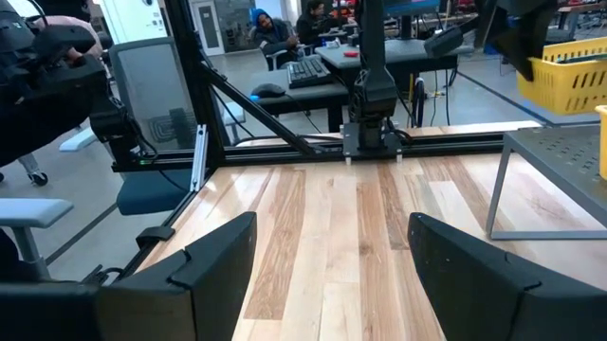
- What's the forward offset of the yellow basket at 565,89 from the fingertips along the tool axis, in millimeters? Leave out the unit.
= 215
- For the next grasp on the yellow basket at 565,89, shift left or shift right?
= right
